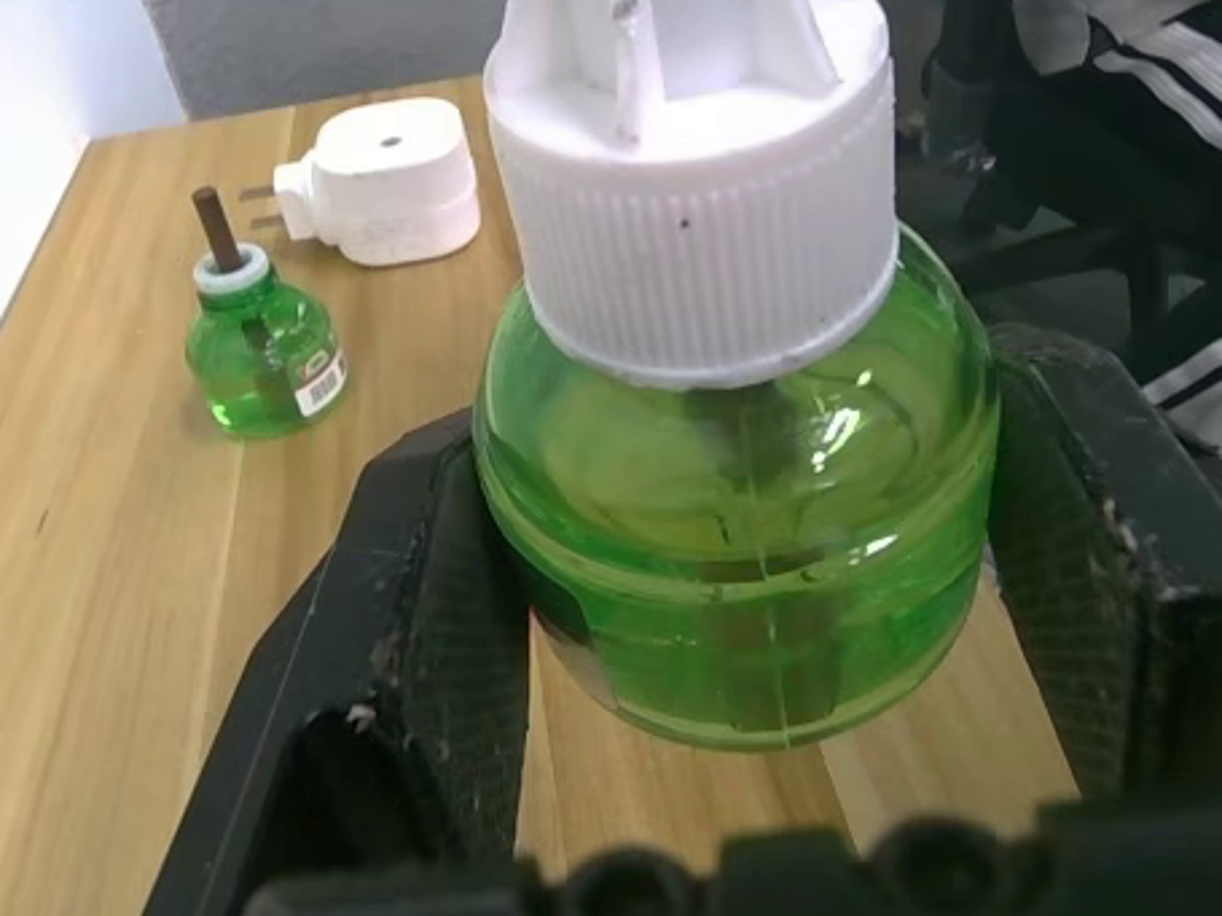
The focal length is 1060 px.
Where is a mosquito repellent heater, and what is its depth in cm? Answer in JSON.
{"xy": [390, 184], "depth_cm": 37.6}
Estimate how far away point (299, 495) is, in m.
0.303
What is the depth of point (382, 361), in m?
0.351
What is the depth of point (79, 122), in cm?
52.4
